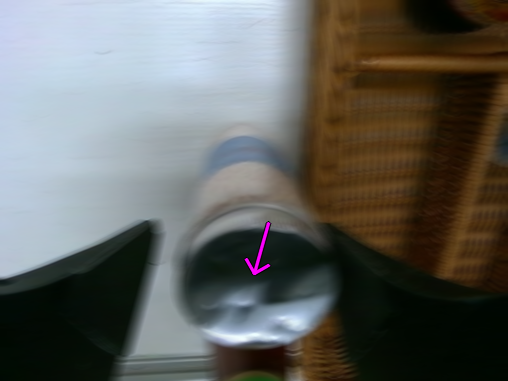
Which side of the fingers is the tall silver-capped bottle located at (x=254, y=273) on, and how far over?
right 0.3in

